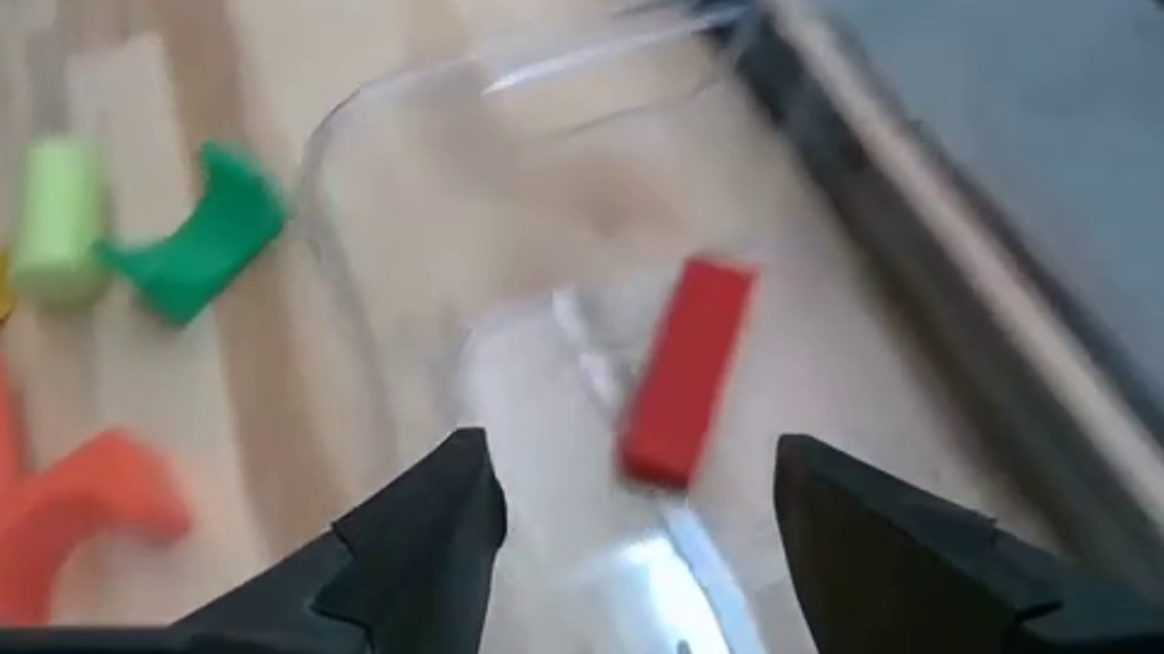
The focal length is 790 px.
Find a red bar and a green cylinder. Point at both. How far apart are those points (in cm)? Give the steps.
Red bar: at (662, 438), depth ≈ 24.0 cm
Green cylinder: at (61, 225), depth ≈ 28.0 cm
Offset across the image ≈ 22.2 cm
Depth offset = 28.0 - 24.0 = 4.0 cm
Total distance = √(offset across the image² + depth offset²) = √(22.2² + 4.0²) = 22.6 cm
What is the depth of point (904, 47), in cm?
32.5
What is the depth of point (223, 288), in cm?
29.4
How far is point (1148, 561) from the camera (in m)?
0.22
